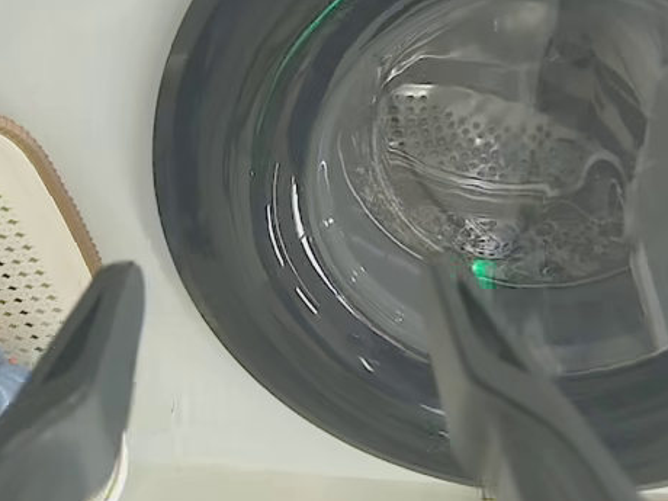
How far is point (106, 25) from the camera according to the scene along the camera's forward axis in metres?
0.455

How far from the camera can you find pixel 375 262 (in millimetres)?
577

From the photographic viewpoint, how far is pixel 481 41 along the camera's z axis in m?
0.457

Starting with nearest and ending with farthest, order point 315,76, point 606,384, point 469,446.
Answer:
point 469,446 → point 315,76 → point 606,384

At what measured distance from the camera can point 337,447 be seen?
2.235ft

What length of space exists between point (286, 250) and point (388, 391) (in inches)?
5.68

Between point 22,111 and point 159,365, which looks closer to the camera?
point 22,111

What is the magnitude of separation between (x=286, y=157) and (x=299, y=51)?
2.99 inches

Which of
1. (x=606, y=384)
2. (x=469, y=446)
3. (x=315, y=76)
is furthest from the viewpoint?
(x=606, y=384)

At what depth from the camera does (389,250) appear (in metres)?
0.578

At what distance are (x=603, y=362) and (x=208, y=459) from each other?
385mm

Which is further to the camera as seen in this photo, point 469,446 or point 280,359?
point 280,359

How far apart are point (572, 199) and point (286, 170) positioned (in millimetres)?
206

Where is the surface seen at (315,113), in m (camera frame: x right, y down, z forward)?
(-0.012, -0.090, 0.473)

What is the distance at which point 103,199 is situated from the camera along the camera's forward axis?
21.26 inches

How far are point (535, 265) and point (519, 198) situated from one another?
0.183 ft

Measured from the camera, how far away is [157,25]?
17.74 inches

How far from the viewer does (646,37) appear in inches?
17.01

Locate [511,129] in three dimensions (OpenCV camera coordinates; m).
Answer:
(0.123, -0.084, 0.506)

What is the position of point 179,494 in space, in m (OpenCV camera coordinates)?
(-0.207, 0.326, 0.964)

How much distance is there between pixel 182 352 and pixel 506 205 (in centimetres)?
30.1

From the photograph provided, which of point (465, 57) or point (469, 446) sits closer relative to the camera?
point (469, 446)

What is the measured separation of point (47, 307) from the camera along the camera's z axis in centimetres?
57.1
